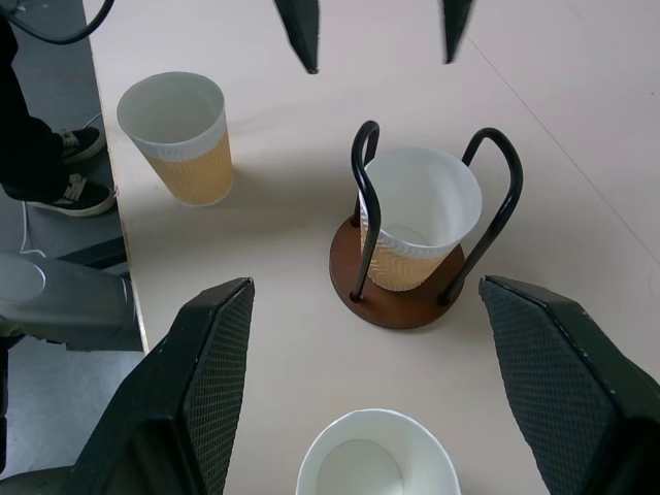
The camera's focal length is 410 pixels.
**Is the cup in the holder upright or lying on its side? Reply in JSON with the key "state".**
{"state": "upright"}

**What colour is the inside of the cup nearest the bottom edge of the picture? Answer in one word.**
White

**Does the surface at 584,314 sit beyond the 4 cm mark from the camera? Write 1 for yes and 0 for no.**
1

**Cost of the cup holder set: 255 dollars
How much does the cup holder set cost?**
The cup holder set costs 255 dollars.

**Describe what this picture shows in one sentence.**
A gripper is over a pale table with three paper cups, one of which sits in a holder with a round brown base and dark looped wires.

